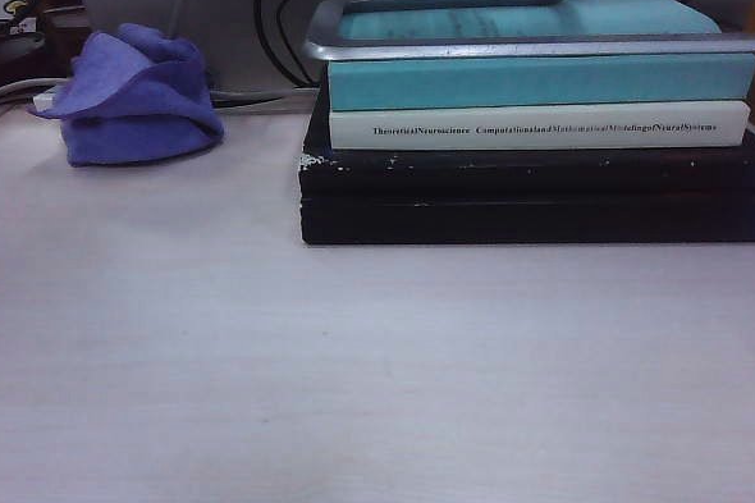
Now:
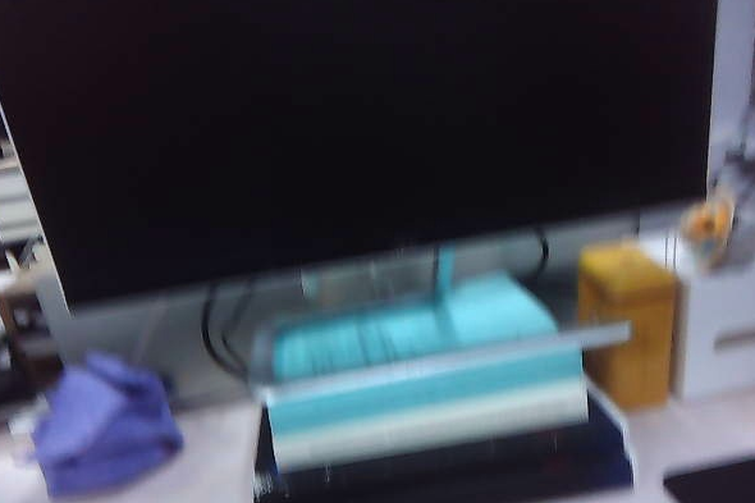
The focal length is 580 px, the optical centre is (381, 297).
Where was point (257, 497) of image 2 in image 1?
[304, 167]
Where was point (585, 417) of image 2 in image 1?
[738, 140]
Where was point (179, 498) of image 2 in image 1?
[213, 184]
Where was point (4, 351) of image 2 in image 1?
[30, 16]
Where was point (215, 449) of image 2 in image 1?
[258, 148]
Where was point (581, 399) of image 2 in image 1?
[739, 118]
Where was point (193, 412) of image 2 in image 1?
[238, 116]
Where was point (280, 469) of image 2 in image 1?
[335, 146]
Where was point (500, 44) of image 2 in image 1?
out of view
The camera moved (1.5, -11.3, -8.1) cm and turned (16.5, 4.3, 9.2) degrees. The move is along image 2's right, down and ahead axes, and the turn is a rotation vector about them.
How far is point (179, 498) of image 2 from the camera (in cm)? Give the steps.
In image 1: (213, 184)
Lens distortion: small
Corrected for the turn = (213, 184) rotated by (-16.5, -4.3, -9.2) degrees = (163, 384)
Parallax in y = 384 − 498 = -114 px
Pixels from centre = 384 − 297 = 87 px
Depth = (focal length × move down − pixels from centre × move ahead) / parallax = (580 × (-11.3) − 87 × (-8.1)) / (-114) = (-6554 − (-704.7)) / (-114) = -5849.3 / (-114) = 51.3 cm
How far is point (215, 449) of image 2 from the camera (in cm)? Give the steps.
In image 1: (258, 148)
Lens distortion: small
Corrected for the turn = (258, 148) rotated by (-16.5, -4.3, -9.2) degrees = (207, 341)
Parallax in y = 341 − 449 = -108 px
Pixels from centre = 341 − 297 = 44 px
Depth = (focal length × move down − pixels from centre × move ahead) / parallax = (580 × (-11.3) − 44 × (-8.1)) / (-108) = (-6554 − (-356.4)) / (-108) = -6197.6 / (-108) = 57.4 cm
